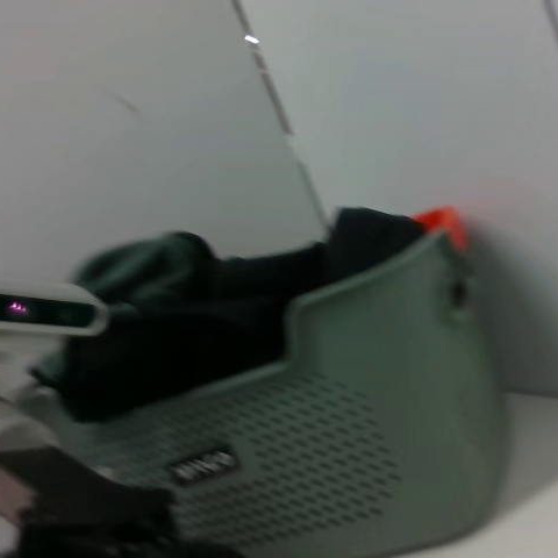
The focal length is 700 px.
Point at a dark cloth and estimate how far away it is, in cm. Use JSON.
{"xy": [197, 319], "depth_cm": 50.2}
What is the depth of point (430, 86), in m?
0.622
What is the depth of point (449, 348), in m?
0.499
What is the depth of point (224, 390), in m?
0.481
